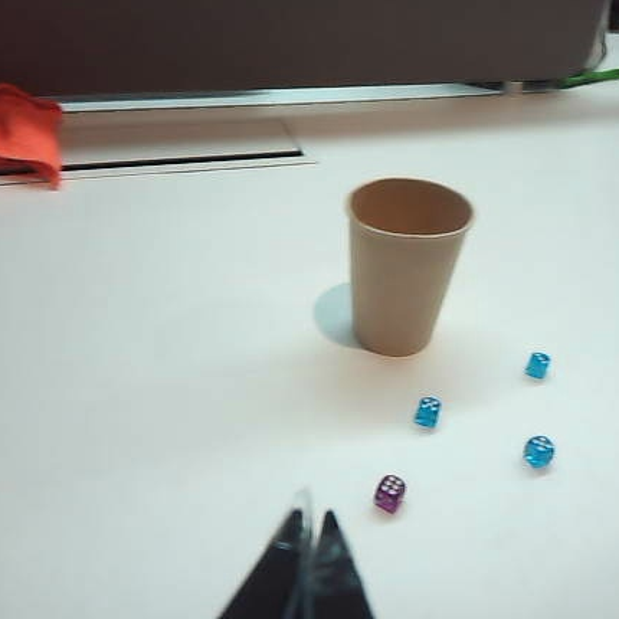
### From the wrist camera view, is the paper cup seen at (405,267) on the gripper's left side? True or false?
false

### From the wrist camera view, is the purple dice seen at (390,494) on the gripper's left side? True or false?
false

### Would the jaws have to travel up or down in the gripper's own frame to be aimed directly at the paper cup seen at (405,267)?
To aim directly at the paper cup seen at (405,267), the end effector must shift, in its own frame, down.

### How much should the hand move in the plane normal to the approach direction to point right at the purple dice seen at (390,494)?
The gripper should go 1.6 cm right and 16.1 cm down.

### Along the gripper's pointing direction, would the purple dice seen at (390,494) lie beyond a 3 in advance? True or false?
true

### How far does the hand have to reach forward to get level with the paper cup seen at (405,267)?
Still 25.5 cm.

